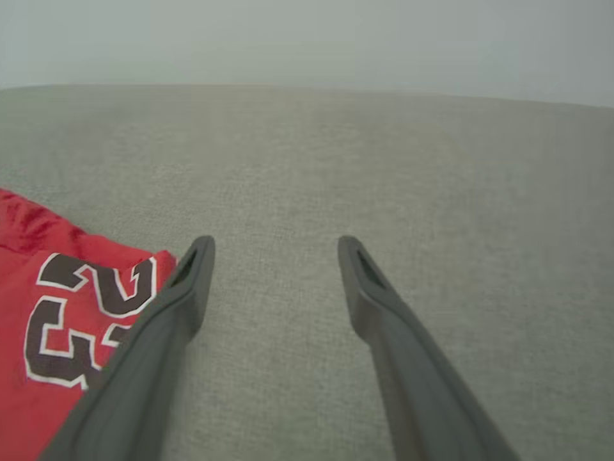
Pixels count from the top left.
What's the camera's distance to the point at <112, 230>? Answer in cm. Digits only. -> 24.8
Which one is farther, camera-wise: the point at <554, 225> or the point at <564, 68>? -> point at <564, 68>
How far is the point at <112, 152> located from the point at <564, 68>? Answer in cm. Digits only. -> 65.3
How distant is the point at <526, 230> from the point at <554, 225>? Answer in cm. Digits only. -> 2.4
